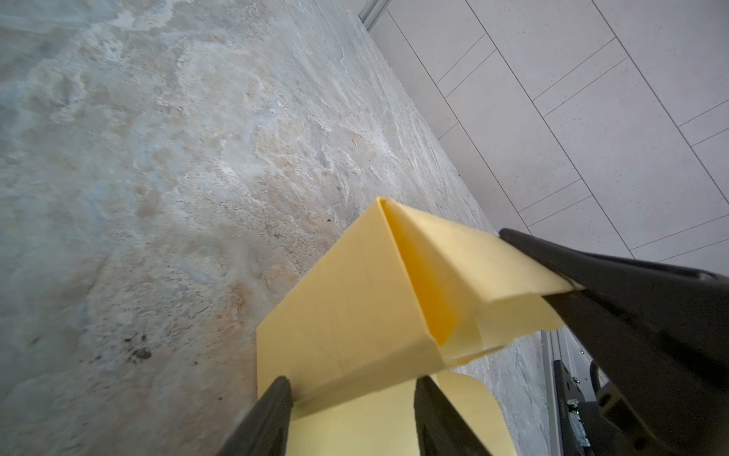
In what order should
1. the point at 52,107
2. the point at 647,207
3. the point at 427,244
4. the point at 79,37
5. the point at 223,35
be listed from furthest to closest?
1. the point at 647,207
2. the point at 223,35
3. the point at 79,37
4. the point at 52,107
5. the point at 427,244

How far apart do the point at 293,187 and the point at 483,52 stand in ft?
1.870

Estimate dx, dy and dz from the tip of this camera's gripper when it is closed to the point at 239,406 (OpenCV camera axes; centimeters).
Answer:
(-5.0, 1.8, 2.1)

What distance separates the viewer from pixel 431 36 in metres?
0.571

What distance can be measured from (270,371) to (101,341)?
0.064 metres

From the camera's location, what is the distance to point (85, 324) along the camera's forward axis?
0.311 ft

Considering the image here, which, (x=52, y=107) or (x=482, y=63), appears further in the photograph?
(x=482, y=63)

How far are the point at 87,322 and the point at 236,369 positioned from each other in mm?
58

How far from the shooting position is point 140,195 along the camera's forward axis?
0.126 metres

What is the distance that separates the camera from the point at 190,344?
0.113 metres

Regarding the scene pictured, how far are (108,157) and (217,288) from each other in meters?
0.078

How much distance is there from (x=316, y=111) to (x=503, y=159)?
484 mm

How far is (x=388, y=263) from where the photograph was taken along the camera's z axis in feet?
0.243

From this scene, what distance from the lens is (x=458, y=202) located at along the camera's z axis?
0.466 meters

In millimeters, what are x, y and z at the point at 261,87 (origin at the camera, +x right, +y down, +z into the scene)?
(-80, -129, 227)

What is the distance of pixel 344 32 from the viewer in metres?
0.451

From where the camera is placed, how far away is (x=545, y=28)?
1.558ft

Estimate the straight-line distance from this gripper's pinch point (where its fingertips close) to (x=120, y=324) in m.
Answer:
0.094

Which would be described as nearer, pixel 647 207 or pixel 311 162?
pixel 311 162

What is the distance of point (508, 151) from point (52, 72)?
66.6cm

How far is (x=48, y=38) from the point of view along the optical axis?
12.9 centimetres

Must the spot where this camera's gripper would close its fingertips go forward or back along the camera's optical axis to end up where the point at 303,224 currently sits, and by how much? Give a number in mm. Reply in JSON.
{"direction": "forward", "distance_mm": 95}

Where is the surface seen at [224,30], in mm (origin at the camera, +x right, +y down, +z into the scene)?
(-114, -177, 227)

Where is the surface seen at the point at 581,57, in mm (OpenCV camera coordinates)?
(417, -314, 462)

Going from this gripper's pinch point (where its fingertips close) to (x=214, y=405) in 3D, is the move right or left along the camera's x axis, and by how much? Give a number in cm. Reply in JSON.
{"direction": "left", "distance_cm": 5.8}

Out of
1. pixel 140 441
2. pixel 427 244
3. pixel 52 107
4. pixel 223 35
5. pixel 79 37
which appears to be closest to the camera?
pixel 427 244

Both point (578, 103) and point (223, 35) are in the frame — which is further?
point (578, 103)
